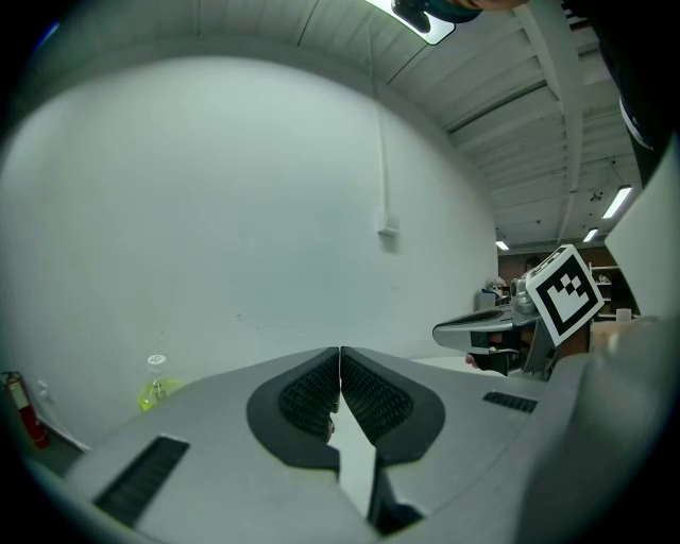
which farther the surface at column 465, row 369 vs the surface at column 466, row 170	the surface at column 466, row 170
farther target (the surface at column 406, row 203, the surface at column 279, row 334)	the surface at column 406, row 203
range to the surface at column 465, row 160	131.5 centimetres
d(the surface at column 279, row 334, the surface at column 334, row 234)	38.7 centimetres
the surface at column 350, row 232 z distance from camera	59.9 centimetres
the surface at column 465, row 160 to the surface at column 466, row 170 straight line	18.6 centimetres
